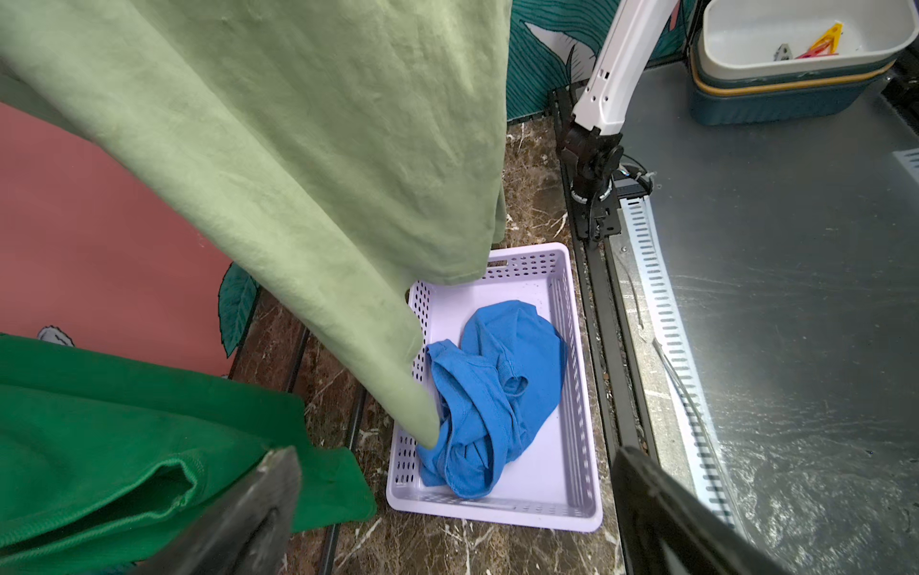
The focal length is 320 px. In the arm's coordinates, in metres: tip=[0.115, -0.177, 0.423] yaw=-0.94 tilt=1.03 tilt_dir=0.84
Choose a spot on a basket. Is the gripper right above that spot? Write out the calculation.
Basket: pixel (547, 489)
Going straight down, the gripper lands at: (552, 475)
Gap right in the picture ≈ -0.008 m
Gap up in the picture ≈ -0.015 m
Picture right, in the arm's axes = (cos(yaw), sin(yaw)) = (cos(-0.94), sin(-0.94)) = (0.590, -0.808)
Picture up, in the arm's axes = (-sin(yaw), cos(yaw)) = (0.808, 0.590)
Move = gap right × picture right + gap up × picture up = -0.008 × (0.590, -0.808) + (-0.015) × (0.808, 0.590) = (-0.017, -0.002) m
New position = tip + move = (0.115, -0.177) + (-0.017, -0.002) = (0.098, -0.179) m
Length of the move = √((-0.017)² + (-0.002)²) = 0.017 m
Lined up (within 0.02 m)? 0.017 < 0.02, so yes
